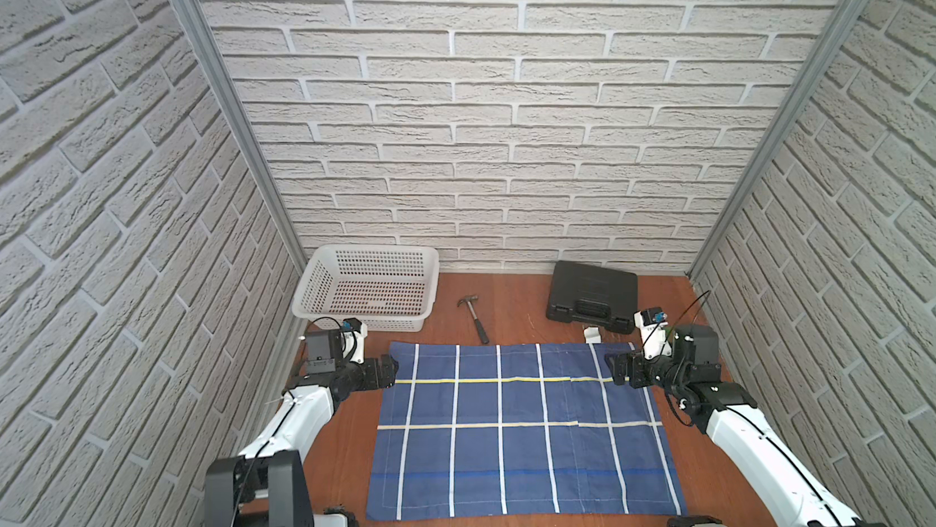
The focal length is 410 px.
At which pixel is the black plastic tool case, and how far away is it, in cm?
(583, 294), 112.2 cm
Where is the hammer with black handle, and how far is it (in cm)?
(469, 300), 115.0 cm
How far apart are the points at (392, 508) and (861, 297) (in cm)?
94.8
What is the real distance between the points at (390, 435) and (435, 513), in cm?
19.6
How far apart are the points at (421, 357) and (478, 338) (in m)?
0.155
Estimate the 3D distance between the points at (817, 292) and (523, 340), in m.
0.630
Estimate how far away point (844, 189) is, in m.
0.755
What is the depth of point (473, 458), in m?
0.875
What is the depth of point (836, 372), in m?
0.765
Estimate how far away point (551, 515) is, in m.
0.804
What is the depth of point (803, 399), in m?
0.850
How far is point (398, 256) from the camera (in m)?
1.165
